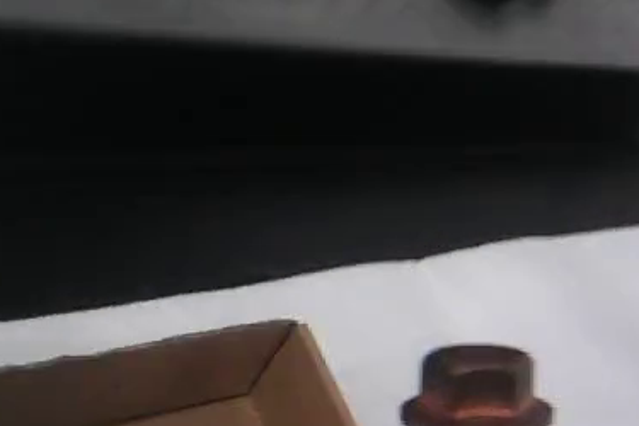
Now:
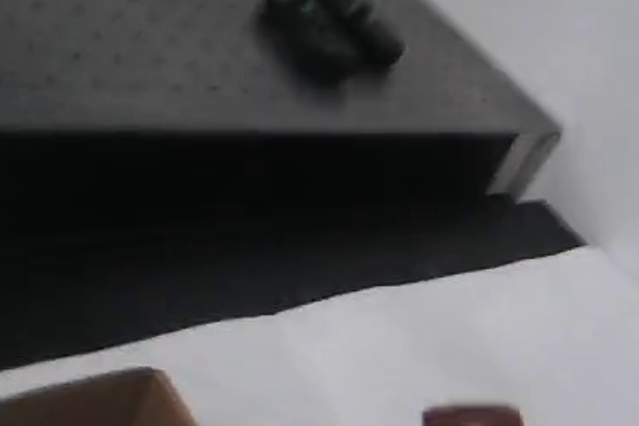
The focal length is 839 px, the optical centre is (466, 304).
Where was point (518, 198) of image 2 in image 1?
out of view
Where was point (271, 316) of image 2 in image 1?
[415, 261]
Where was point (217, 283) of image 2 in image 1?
[358, 220]
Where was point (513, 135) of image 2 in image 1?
out of view
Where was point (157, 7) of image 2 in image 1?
out of view
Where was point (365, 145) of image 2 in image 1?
[526, 77]
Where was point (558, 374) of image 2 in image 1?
out of view
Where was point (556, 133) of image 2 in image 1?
out of view
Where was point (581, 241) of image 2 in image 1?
out of view
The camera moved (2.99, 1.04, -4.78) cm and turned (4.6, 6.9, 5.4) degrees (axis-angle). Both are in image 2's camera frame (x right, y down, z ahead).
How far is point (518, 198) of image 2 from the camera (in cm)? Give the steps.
Same point in image 1: out of view, so can't triangulate
Depth by eye: about 74.6 cm
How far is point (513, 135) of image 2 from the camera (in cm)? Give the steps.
Same point in image 1: out of view, so can't triangulate
Depth by eye: about 66.9 cm
